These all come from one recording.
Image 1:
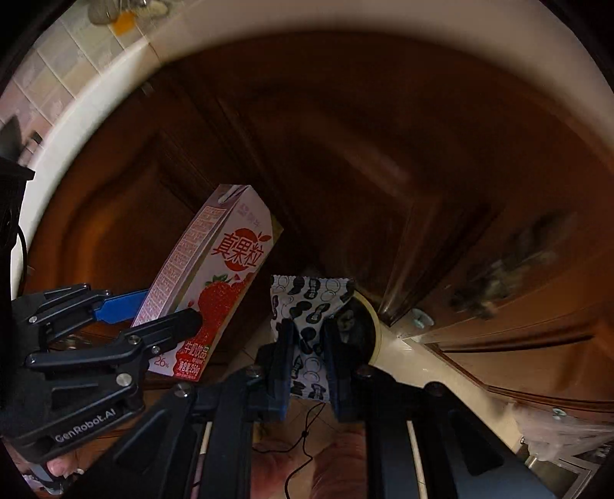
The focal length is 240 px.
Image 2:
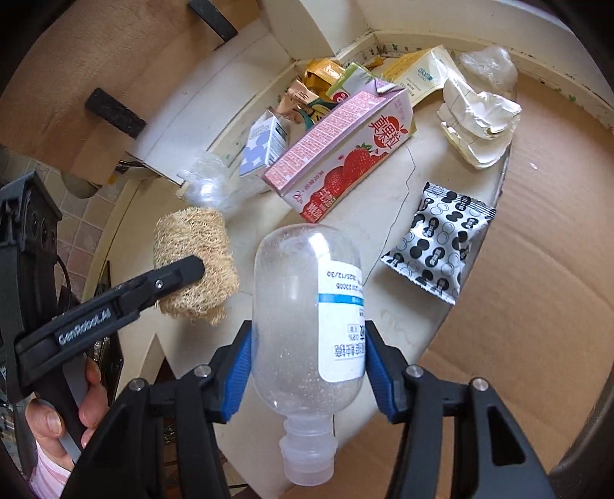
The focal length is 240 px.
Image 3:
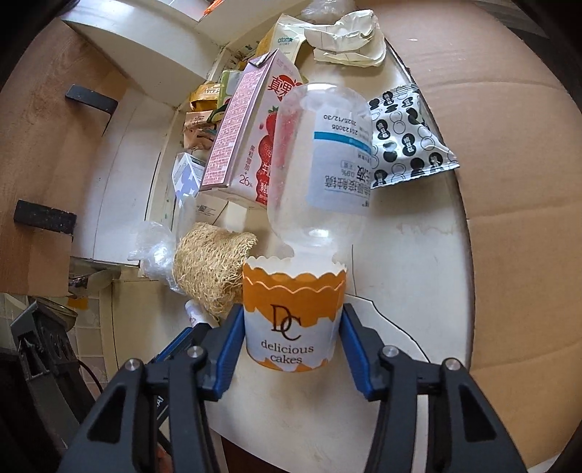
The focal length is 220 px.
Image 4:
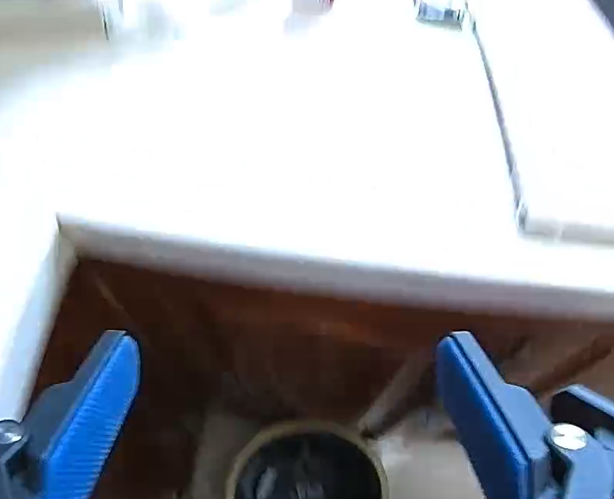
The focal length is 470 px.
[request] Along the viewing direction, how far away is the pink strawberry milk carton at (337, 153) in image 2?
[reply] Seen from the camera, the pink strawberry milk carton at (337, 153) in image 2 lies at a depth of 6.0 inches.
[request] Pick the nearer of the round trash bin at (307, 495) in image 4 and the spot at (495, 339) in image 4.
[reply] Of the round trash bin at (307, 495) in image 4 and the spot at (495, 339) in image 4, the shallower in depth is the spot at (495, 339) in image 4.
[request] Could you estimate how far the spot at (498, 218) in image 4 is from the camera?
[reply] Measured from the camera, the spot at (498, 218) in image 4 is 10.2 inches away.
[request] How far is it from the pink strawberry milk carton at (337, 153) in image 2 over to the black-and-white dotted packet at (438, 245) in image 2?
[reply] The distance from the pink strawberry milk carton at (337, 153) in image 2 to the black-and-white dotted packet at (438, 245) in image 2 is 3.6 inches.
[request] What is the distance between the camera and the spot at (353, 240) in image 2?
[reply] By my estimate, the spot at (353, 240) in image 2 is 7.0 inches from the camera.
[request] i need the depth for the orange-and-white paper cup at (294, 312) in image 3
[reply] The depth at the orange-and-white paper cup at (294, 312) in image 3 is 3.5 inches.
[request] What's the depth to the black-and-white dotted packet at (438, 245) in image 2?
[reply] The black-and-white dotted packet at (438, 245) in image 2 appears at a camera distance of 5.1 inches.
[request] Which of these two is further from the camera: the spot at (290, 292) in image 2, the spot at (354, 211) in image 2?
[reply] Between the spot at (290, 292) in image 2 and the spot at (354, 211) in image 2, the one lying at greater depth is the spot at (354, 211) in image 2.
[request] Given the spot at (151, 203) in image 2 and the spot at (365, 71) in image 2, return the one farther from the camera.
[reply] Out of the spot at (151, 203) in image 2 and the spot at (365, 71) in image 2, the one further from the camera is the spot at (151, 203) in image 2.
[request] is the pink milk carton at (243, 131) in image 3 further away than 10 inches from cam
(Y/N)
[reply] N
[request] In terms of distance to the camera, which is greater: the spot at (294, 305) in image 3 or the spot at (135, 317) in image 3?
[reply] As for the spot at (294, 305) in image 3 and the spot at (135, 317) in image 3, the farther away is the spot at (135, 317) in image 3.
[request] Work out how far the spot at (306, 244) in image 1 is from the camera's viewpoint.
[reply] The image puts the spot at (306, 244) in image 1 at a depth of 20.4 inches.
